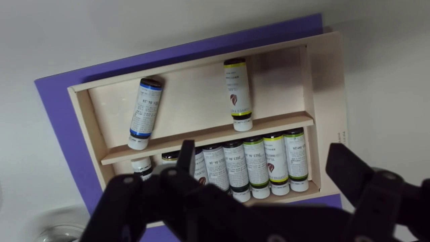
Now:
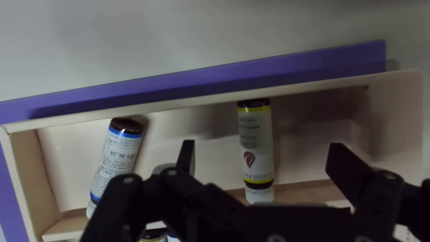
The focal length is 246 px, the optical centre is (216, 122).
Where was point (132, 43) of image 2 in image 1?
[149, 26]
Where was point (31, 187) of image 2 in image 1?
[90, 128]
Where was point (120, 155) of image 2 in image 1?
[149, 102]
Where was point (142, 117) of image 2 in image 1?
[160, 77]
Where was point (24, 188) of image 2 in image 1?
[87, 128]
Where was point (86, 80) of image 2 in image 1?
[119, 54]
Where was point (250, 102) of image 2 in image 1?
[232, 61]
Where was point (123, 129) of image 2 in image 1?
[150, 85]
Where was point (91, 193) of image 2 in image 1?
[131, 129]
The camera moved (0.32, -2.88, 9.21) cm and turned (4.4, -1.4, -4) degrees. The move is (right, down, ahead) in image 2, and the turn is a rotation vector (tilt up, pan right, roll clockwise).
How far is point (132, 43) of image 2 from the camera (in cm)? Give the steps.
In image 1: (149, 26)
Lens distortion: small
Without the rotation = (149, 26) rotated by (-4.4, 1.4, 4) degrees = (163, 44)
Disparity in x = 163 - 132 = 31 px
Pixels from centre = 163 - 216 = -53 px
Depth = (focal length * move right - pixels from centre * move ahead) / disparity = (246 * 0.32 - (-53) * 9.21) / 31 = (78.72 - (-488.13)) / 31 = 566.85 / 31 = 18.3 cm
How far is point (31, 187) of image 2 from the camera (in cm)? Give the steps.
In image 1: (90, 128)
Lens distortion: small
Without the rotation = (90, 128) rotated by (-4.4, 1.4, 4) degrees = (96, 138)
Disparity in x = 96 - 31 = 65 px
Pixels from centre = 96 - 216 = -120 px
Depth = (focal length * move right - pixels from centre * move ahead) / disparity = (246 * 0.32 - (-120) * 9.21) / 65 = (78.72 - (-1105.2)) / 65 = 1183.92 / 65 = 18.2 cm
